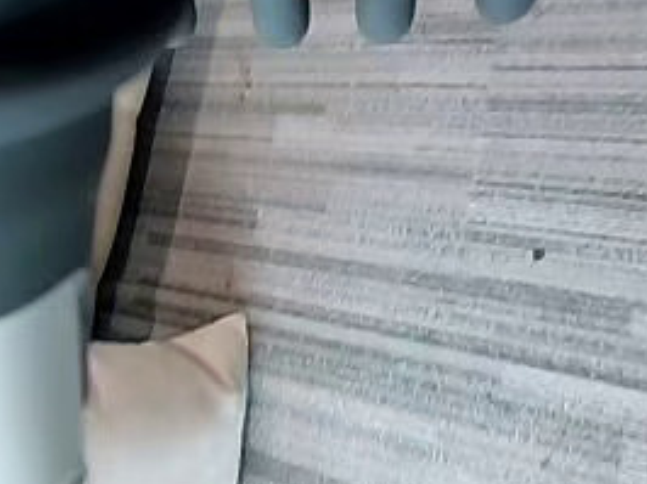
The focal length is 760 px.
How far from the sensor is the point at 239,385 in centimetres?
76.7

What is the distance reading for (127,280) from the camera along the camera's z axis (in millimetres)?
855

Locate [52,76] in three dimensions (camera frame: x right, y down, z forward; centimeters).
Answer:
(-2.0, -1.2, 5.4)

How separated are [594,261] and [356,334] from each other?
215mm

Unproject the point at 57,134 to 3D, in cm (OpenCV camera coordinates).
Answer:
(-2.1, -0.8, 5.9)

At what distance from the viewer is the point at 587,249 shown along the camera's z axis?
0.649 metres

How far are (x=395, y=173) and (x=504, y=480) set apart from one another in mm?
277

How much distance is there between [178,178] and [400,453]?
370mm

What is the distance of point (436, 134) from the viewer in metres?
0.716

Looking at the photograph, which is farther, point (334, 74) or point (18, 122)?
point (334, 74)

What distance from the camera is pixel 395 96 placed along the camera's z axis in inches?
29.09

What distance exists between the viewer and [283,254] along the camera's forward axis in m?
0.774

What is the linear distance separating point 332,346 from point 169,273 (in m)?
0.209

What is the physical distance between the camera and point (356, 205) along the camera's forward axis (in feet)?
2.448

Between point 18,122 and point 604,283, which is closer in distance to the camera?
point 18,122

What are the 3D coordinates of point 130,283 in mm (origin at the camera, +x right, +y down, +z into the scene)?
(-218, 47, 856)

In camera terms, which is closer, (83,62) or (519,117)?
(83,62)

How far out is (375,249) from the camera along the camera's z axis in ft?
2.399

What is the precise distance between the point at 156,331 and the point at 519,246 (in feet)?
1.283

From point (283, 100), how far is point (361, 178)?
0.126 metres

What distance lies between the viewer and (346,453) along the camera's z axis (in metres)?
0.721
